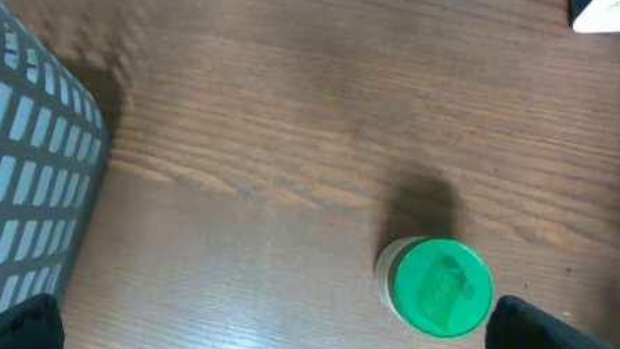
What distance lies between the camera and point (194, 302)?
38.6 centimetres

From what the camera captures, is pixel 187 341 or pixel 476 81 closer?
pixel 187 341

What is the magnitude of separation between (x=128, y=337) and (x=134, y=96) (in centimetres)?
21.7

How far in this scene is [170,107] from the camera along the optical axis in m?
0.408

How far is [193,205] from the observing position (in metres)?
0.397

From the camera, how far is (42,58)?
0.253 metres

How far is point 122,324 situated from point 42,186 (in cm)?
16.3

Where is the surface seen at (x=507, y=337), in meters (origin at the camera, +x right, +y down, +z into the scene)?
(0.039, 0.033, 0.095)

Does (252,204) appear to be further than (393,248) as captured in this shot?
Yes

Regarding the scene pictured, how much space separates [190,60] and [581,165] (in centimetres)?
36.2

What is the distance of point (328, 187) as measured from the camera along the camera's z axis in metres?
0.402

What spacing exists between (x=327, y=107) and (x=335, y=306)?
6.89 inches

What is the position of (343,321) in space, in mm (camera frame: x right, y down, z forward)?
(28, 125, 388)

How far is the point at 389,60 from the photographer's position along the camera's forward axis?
0.418m

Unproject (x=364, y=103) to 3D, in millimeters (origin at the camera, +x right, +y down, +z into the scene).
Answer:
(48, -65, 412)

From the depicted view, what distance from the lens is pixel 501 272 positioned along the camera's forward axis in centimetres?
39.6

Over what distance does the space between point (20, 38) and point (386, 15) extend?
310mm

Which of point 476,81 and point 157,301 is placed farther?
point 476,81

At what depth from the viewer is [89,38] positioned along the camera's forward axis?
0.415 m

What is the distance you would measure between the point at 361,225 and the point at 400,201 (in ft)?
0.130

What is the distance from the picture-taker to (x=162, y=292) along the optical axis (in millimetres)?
386
